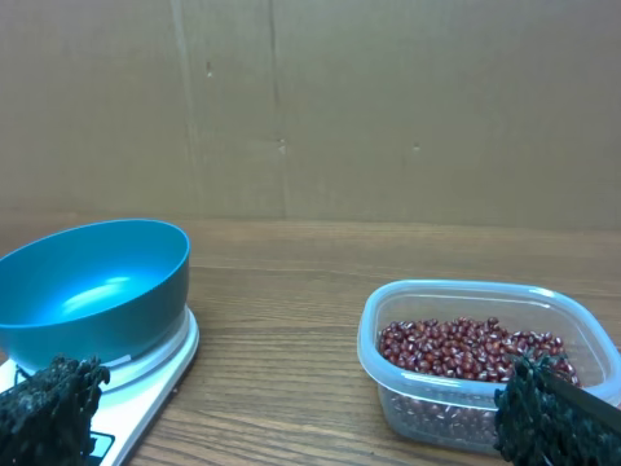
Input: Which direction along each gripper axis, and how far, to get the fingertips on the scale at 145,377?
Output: left by 125 millimeters / down by 168 millimeters / forward by 176 millimeters
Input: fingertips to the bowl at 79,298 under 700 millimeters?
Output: yes
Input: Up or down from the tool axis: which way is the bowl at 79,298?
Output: down
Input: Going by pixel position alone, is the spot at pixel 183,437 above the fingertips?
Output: no
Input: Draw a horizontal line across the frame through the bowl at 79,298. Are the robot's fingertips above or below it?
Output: below
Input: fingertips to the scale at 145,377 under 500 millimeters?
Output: yes
